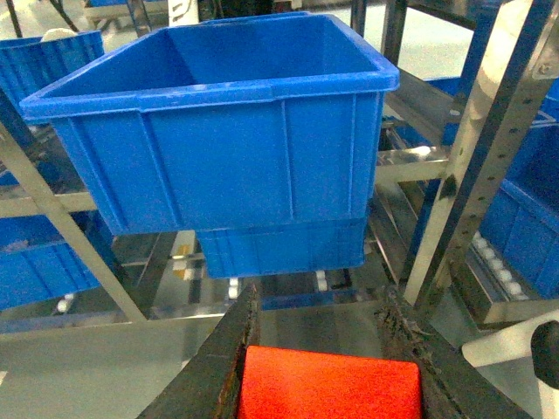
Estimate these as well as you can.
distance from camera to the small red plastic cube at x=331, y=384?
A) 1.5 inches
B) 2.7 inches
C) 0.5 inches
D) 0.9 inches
B
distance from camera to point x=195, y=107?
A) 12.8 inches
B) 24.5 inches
A
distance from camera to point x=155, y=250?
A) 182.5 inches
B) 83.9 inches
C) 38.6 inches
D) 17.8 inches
C
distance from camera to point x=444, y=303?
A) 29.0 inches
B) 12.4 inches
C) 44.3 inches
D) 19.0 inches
C
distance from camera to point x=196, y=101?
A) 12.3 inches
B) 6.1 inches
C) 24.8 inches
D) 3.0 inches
A
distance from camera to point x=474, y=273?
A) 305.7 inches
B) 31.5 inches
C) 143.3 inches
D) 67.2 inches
B
